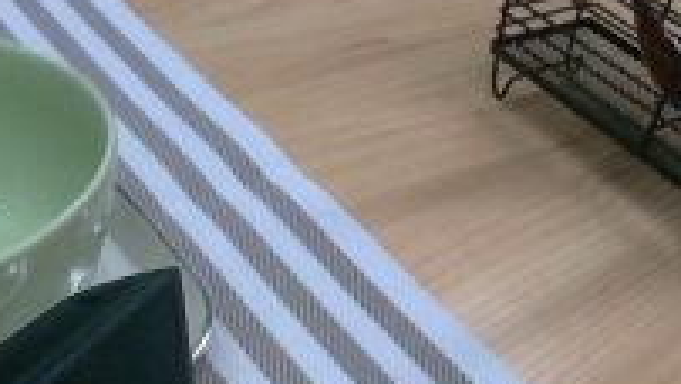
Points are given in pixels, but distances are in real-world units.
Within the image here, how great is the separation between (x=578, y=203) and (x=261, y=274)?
0.152 meters

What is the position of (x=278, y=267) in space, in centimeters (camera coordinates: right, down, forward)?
(-2.3, 2.9, 28.7)

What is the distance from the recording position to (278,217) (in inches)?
12.18

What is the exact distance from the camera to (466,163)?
0.352 metres

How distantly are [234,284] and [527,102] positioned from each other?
205mm

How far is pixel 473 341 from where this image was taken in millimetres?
263

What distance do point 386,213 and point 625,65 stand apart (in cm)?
22.1

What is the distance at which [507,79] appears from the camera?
0.418 metres

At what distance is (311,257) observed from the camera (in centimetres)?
29.2

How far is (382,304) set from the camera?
27.4 cm

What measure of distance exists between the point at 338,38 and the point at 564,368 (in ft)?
0.809

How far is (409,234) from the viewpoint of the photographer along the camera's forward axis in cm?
30.8

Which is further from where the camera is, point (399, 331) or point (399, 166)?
point (399, 166)

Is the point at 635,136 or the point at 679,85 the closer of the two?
the point at 679,85

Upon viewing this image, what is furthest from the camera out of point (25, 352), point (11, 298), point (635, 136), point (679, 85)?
point (635, 136)

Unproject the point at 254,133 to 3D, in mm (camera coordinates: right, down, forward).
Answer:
(-37, -26, 354)

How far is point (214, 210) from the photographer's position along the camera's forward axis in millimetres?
309

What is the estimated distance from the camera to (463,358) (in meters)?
0.256

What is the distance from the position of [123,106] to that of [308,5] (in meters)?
0.149

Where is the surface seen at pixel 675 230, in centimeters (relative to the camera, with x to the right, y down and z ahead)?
(15.7, 1.7, 32.4)

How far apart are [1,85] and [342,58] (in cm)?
18.9

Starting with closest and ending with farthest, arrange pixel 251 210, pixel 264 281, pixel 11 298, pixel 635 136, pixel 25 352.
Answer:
1. pixel 25 352
2. pixel 11 298
3. pixel 264 281
4. pixel 251 210
5. pixel 635 136

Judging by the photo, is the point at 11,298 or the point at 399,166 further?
the point at 399,166
